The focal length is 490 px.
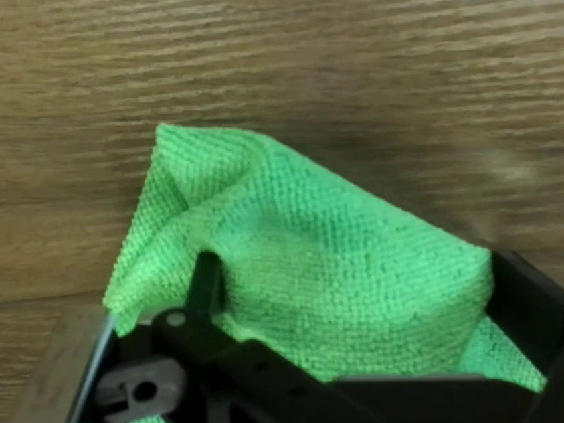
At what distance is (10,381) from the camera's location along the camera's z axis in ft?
0.62

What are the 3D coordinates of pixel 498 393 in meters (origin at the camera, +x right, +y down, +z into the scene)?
(0.041, 0.034, 0.092)

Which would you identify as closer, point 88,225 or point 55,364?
point 55,364

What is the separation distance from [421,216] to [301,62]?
0.06m

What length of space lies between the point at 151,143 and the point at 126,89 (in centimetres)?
1.8

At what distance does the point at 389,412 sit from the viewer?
0.09m

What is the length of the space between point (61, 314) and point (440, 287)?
0.437ft

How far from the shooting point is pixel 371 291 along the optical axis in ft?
0.46

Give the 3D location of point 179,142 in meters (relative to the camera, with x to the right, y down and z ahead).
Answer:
(-0.030, -0.021, 0.145)

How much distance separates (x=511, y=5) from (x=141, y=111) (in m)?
0.11

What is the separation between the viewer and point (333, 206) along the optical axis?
0.14 m

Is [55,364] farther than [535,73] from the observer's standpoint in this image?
No

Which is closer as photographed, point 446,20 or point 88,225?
point 446,20

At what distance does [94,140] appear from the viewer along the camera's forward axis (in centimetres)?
15.5

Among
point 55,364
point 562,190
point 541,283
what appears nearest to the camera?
point 55,364

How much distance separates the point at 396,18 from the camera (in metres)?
0.14

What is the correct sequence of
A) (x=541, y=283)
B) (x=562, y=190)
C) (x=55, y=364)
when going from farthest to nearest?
(x=562, y=190) → (x=541, y=283) → (x=55, y=364)

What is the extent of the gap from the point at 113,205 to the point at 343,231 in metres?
0.08

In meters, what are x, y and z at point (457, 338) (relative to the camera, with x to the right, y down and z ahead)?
(0.052, 0.038, 0.145)

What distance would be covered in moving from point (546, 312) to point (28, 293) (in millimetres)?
168

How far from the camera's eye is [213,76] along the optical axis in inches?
5.80

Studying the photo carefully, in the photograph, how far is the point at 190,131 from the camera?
0.480 feet

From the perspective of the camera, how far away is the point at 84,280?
0.17 metres
